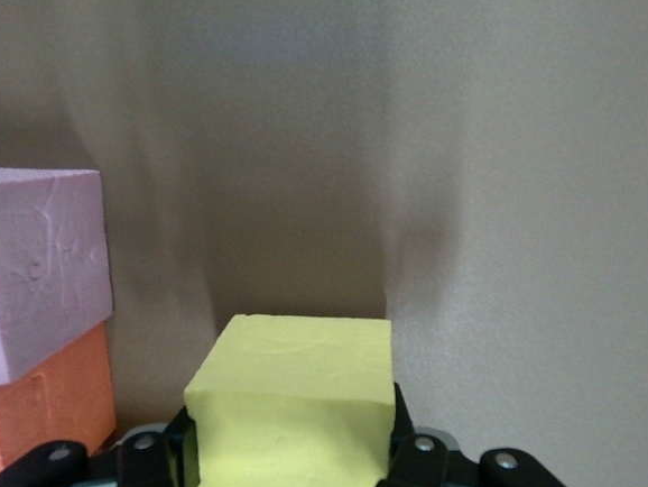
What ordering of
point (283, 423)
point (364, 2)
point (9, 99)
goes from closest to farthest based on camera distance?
1. point (283, 423)
2. point (364, 2)
3. point (9, 99)

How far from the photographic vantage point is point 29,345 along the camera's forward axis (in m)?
0.143

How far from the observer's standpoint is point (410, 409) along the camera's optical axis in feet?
0.619

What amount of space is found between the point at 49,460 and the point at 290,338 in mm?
73

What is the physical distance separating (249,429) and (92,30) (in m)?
0.154

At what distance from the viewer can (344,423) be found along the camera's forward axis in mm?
118

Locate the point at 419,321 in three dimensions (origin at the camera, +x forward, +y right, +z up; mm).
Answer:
(179, 40, -32)

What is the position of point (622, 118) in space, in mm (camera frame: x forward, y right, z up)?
(154, 107, 45)

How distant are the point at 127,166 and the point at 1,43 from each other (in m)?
0.065

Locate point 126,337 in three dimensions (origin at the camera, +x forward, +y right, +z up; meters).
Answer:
(0.194, -0.089, -0.042)

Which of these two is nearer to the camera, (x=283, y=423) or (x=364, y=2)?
(x=283, y=423)

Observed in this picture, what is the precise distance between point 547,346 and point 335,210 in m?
0.104

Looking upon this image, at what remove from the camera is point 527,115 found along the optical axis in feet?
0.515

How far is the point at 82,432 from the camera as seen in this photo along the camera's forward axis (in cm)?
18.1

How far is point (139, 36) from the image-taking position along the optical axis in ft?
0.536

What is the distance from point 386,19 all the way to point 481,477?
0.147 metres

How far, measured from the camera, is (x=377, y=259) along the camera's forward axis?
0.572ft

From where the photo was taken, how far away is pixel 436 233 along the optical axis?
17.0cm

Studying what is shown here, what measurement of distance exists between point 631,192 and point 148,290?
0.196m

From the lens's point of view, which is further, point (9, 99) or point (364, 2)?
point (9, 99)

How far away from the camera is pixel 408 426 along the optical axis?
0.409 ft

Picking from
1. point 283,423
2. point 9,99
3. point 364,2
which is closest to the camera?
point 283,423

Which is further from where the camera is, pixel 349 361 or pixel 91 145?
pixel 91 145
